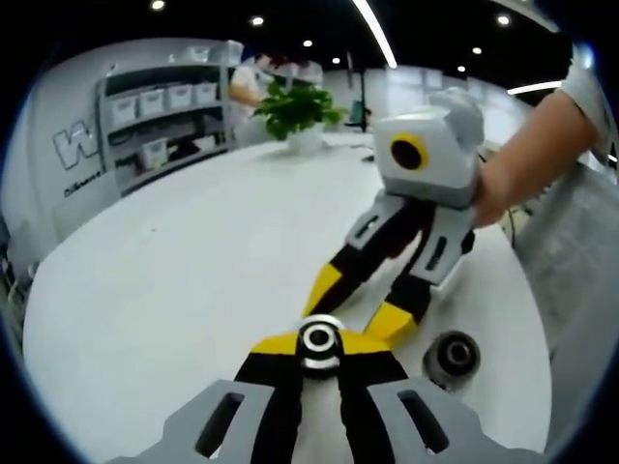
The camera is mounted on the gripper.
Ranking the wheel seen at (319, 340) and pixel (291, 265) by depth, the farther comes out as pixel (291, 265).
